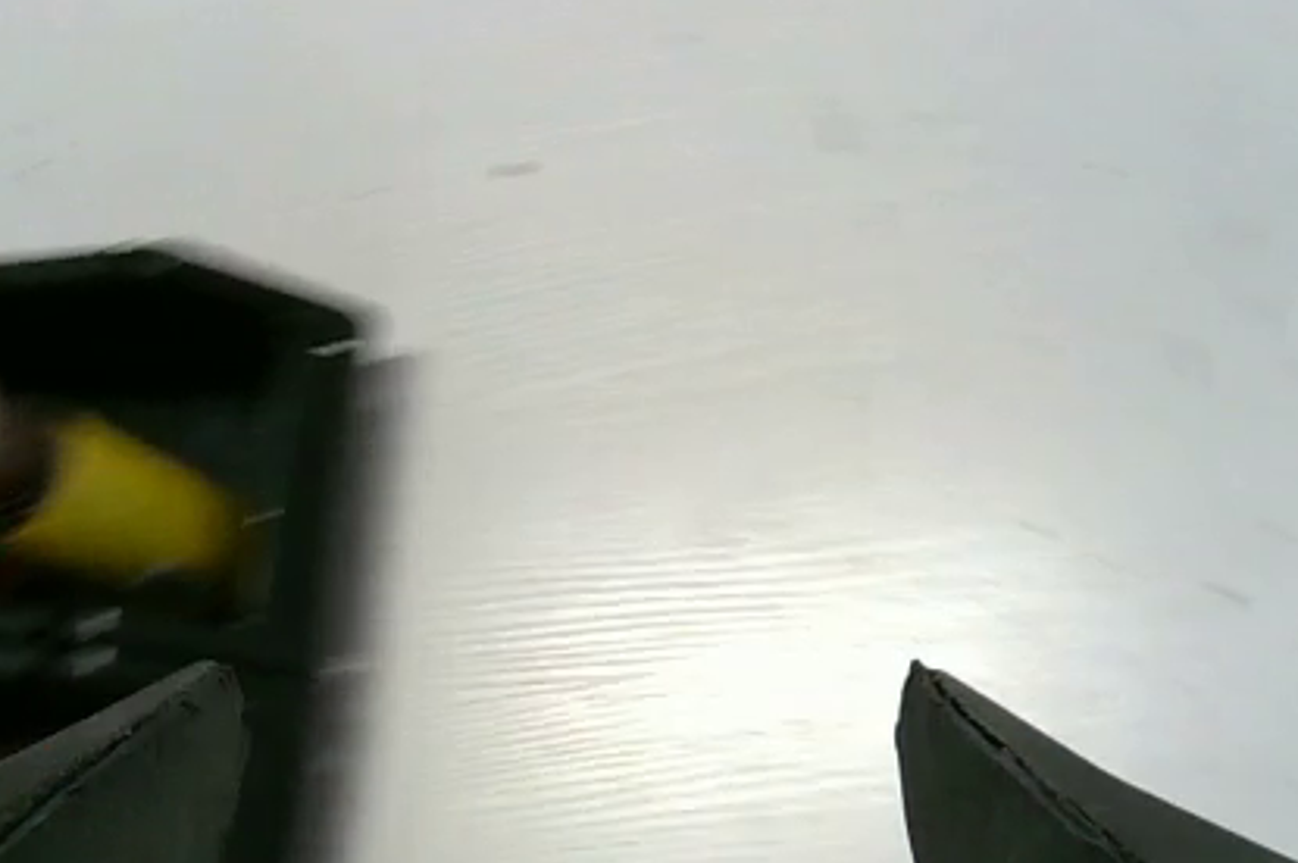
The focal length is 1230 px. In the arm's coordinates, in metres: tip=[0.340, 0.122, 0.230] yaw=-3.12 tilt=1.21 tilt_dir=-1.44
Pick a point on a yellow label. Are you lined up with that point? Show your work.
Yellow label: pixel (123, 514)
Spot straight below the gripper: (807, 842)
Gap right in the picture: about -0.176 m
Gap up in the picture: about 0.087 m
Picture right, in the arm's axes = (cos(yaw), sin(yaw)) = (cos(-3.12), sin(-3.12)) = (-1.000, -0.022)
Picture up, in the arm's axes = (-sin(yaw), cos(yaw)) = (0.022, -1.000)
Move = gap right * picture right + gap up * picture up = -0.176 * (-1.000, -0.022) + 0.087 * (0.022, -1.000) = (0.178, -0.083) m
New position = tip + move = (0.340, 0.122) + (0.178, -0.083) = (0.518, 0.039) m
Distance to move = sqrt(0.178^2 + (-0.083)^2) = 0.196 m
Lined up (within 0.02 m)? 0.196 >= 0.02, so no
